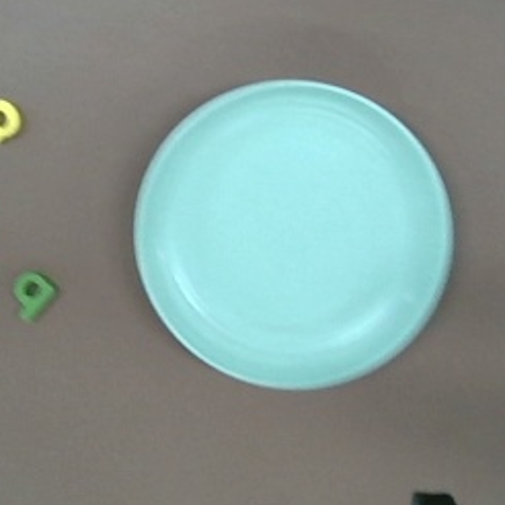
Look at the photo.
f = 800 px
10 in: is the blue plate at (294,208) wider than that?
no
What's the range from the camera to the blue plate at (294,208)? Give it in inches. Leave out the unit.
20.5
